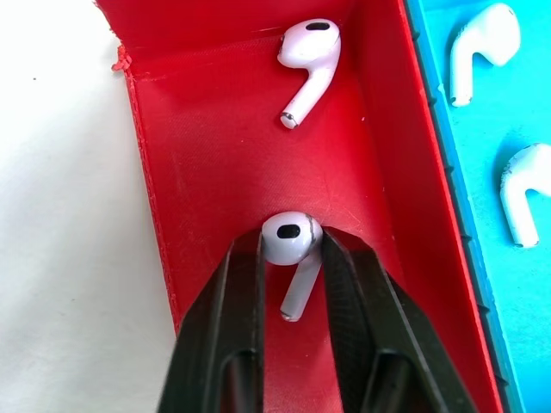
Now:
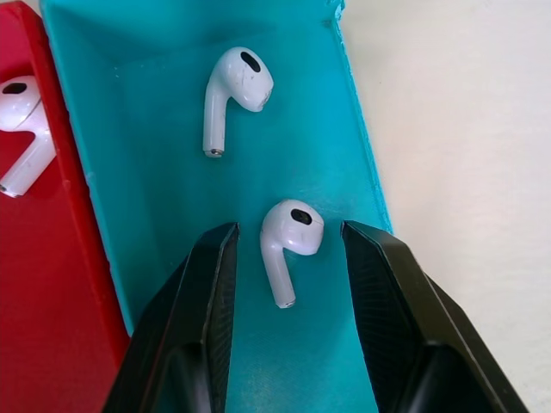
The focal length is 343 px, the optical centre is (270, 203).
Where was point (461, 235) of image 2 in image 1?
out of view
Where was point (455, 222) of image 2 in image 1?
out of view
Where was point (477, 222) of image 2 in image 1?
out of view
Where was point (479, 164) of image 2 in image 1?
out of view
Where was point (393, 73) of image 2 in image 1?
out of view
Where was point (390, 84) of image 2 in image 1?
out of view
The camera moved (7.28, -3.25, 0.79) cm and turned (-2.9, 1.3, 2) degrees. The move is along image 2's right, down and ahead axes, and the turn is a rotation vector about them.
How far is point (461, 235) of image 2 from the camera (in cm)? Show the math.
Same point in image 1: out of view, so can't triangulate
Depth ≈ 11.8 cm
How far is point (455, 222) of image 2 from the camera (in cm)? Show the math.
Same point in image 1: out of view, so can't triangulate
Depth ≈ 11.8 cm
